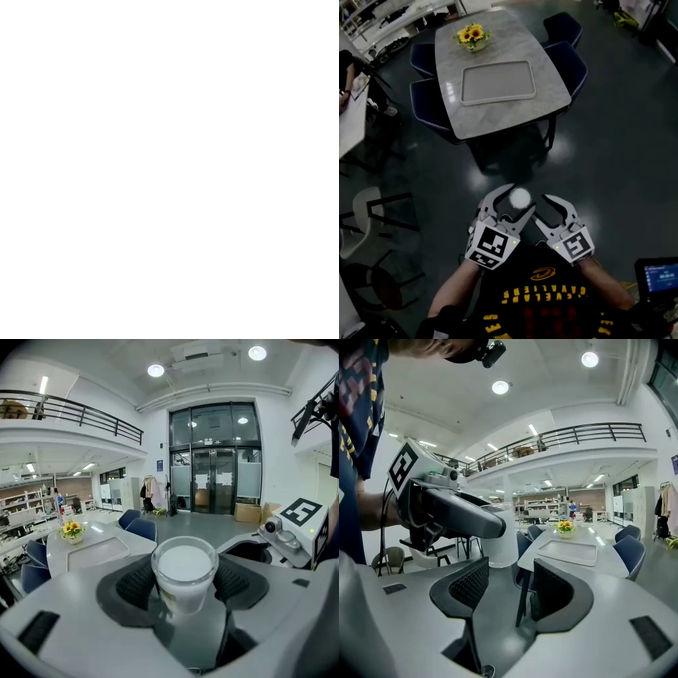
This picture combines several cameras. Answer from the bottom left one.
Between the point at (99, 485) and the cup @ (184, 568), what's the distance? (Unit: m)
Answer: 7.88 m
Find the depth of the point at (160, 526). (Unit: m)
Answer: 2.95 m
Which is further into the scene, the cup @ (184, 568) or the point at (211, 523)?
Answer: The point at (211, 523)
